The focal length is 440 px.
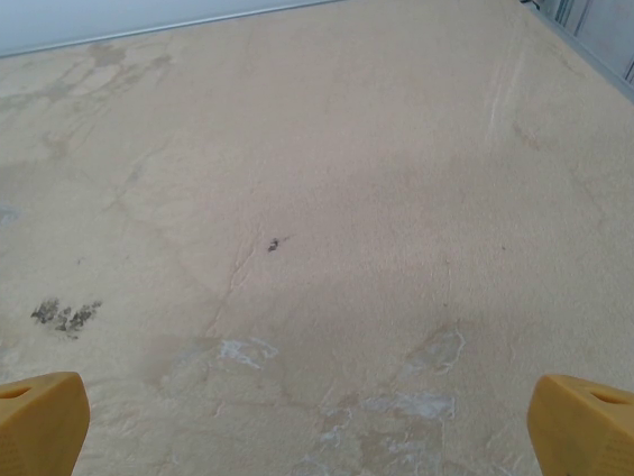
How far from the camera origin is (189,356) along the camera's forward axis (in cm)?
17.9

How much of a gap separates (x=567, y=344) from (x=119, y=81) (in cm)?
32.3

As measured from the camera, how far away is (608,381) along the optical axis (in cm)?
16.1

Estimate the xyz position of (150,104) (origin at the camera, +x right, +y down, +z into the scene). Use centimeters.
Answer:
(-11.3, -9.1, 29.6)

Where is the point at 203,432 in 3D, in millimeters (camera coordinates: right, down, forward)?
(-41, 71, 160)

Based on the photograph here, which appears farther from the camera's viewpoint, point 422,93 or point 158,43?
point 158,43

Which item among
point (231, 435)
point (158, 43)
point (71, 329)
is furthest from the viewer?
point (158, 43)

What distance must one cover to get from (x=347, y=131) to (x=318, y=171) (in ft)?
0.121

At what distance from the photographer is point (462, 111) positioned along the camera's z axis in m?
0.266

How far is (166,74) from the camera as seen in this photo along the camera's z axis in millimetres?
319

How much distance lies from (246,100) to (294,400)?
0.200 m

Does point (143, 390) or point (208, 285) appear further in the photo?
point (208, 285)

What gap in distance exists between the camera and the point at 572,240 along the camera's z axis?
20.1 cm

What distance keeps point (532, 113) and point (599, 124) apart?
0.035m

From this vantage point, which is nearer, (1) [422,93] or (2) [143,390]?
(2) [143,390]

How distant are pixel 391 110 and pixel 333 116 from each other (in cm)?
3.5

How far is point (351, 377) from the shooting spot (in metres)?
0.169

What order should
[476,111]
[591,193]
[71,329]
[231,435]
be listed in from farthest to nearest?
[476,111] > [591,193] > [71,329] > [231,435]

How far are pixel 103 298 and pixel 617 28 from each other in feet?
1.214

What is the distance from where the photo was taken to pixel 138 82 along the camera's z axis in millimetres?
315

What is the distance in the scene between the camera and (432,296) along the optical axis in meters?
0.188

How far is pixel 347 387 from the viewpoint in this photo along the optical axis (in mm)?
166

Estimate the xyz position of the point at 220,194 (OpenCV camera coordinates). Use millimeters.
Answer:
(-52, -23, 236)
